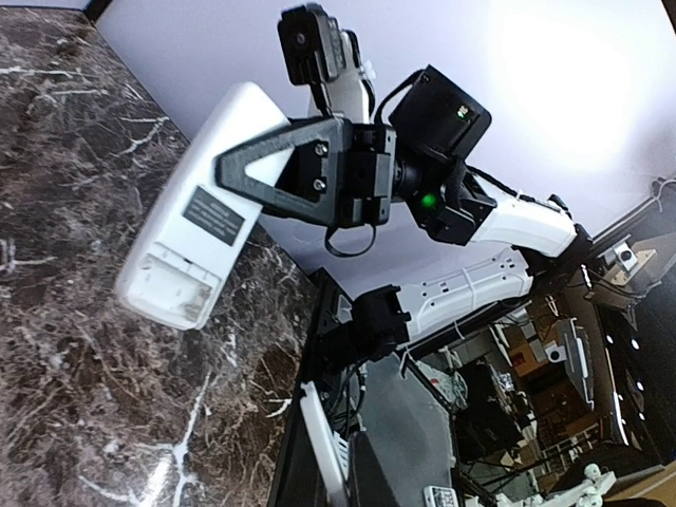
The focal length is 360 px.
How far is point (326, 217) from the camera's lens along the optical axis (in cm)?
21.4

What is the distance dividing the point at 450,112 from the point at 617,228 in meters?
0.64

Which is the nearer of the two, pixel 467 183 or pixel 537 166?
pixel 467 183

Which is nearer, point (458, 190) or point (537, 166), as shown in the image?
point (458, 190)

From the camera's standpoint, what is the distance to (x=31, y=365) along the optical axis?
200 millimetres

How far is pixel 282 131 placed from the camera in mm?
188

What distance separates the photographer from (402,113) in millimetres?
263

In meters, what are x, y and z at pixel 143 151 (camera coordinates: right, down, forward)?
(-0.258, -0.143, 0.445)

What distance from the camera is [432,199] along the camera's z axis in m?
0.30

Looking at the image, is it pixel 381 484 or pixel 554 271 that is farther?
pixel 554 271

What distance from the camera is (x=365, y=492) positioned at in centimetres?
6.3

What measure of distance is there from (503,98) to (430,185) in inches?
15.41

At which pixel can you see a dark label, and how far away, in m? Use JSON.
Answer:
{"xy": [217, 217], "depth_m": 0.177}

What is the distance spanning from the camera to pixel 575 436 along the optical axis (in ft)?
10.83

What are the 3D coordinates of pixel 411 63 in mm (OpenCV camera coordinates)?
(138, -320, 541)

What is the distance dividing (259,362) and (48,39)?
56.1cm

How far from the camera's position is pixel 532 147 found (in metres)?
0.58

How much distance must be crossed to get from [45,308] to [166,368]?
0.419ft
